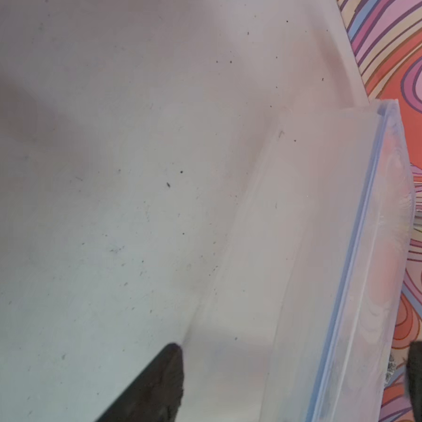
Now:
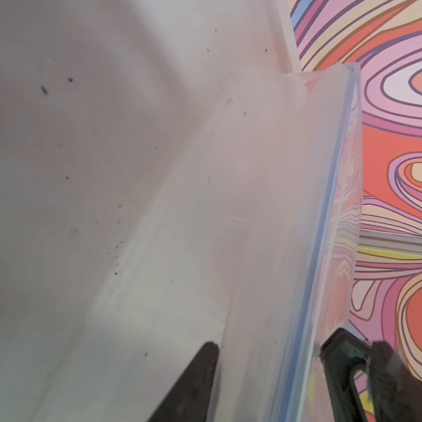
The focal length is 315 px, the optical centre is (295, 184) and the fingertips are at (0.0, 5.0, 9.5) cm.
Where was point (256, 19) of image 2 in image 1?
[310, 56]
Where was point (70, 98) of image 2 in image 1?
[182, 183]
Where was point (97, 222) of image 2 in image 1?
[201, 257]
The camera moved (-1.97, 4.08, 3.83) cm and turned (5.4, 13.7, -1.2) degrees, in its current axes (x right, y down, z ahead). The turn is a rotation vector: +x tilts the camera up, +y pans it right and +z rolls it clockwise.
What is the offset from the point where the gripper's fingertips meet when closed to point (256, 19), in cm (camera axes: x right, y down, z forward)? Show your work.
Same point in image 1: (310, 56)
Lens distortion: small
Without the rotation = (310, 56) rotated by (-5.4, -13.7, 1.2) degrees = (237, 87)
Parallax in y = 87 − 19 = 68 px
Pixels from centre = 87 − 184 = -97 px
Depth = (focal length × move down − pixels from centre × move ahead) ÷ parallax = (315 × 4.08 − (-97) × 3.83) ÷ 68 = (1285.2 − (-371.51)) ÷ 68 = 1656.71 ÷ 68 = 24.4 cm
Right of the camera ≈ -3.0 cm
Down from the camera ≈ -12.0 cm
From the fingertips = (right, down, depth) − fingertips = (-3.0, -12.0, 24.4) − (0.0, 5.0, 9.5) = (-3.0, -17.0, 14.9) cm
If I closed now, would that point be between the fingertips? no
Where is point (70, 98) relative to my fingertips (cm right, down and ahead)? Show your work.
Same point in image 1: (182, 183)
Lens distortion: small
Without the rotation = (182, 183) rotated by (-5.4, -13.7, 1.2) degrees = (86, 211)
Parallax in y = 211 − 98 = 113 px
Pixels from centre = 211 − 184 = 27 px
Depth = (focal length × move down − pixels from centre × move ahead) ÷ parallax = (315 × 4.08 − 27 × 3.83) ÷ 113 = (1285.2 − 103.41) ÷ 113 = 1181.79 ÷ 113 = 10.5 cm
Right of the camera ≈ -7.5 cm
Down from the camera ≈ -2.7 cm
From the fingertips = (right, down, depth) − fingertips = (-7.5, -2.7, 10.5) − (0.0, 5.0, 9.5) = (-7.5, -7.7, 1.0) cm
If I closed now, would that point be between the fingertips? no
